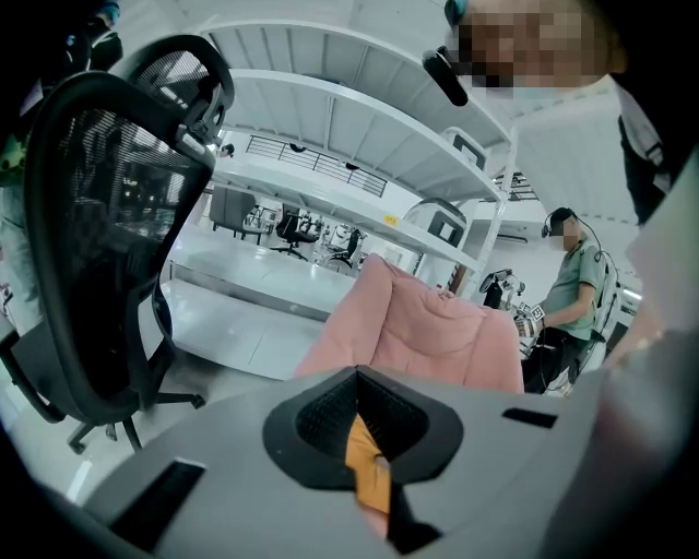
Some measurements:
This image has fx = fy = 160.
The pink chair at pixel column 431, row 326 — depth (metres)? Estimated at 0.49 m.
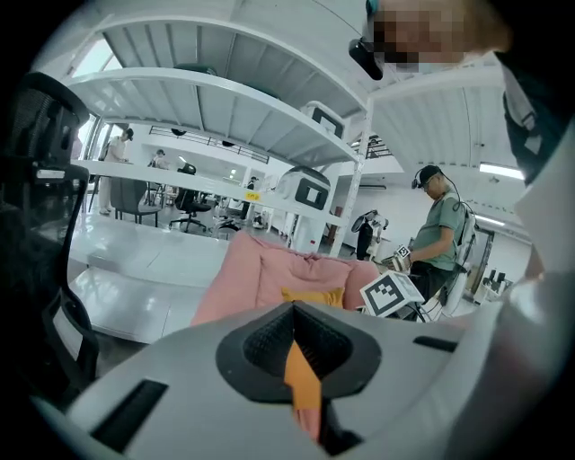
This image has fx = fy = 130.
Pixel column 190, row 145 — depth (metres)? Estimated at 3.98 m.
